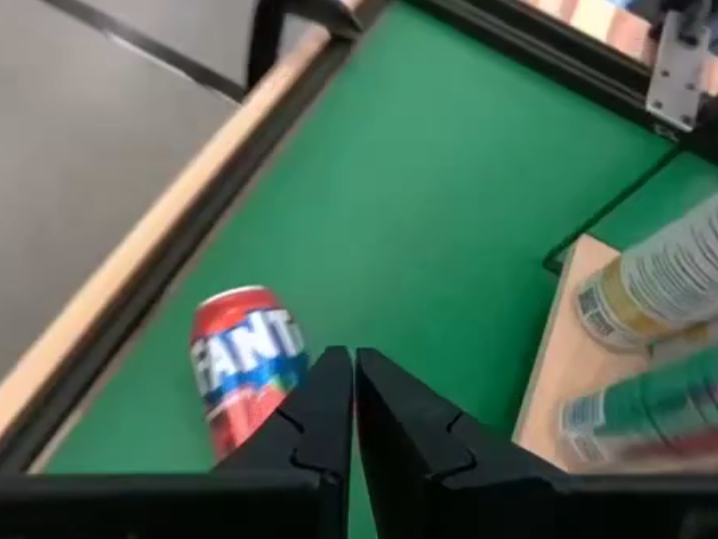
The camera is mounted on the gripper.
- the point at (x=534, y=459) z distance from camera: 0.064 m
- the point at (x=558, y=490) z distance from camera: 0.038 m
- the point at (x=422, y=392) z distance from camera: 0.083 m
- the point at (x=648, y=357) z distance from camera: 0.371 m
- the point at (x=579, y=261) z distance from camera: 0.399 m
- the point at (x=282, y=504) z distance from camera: 0.034 m
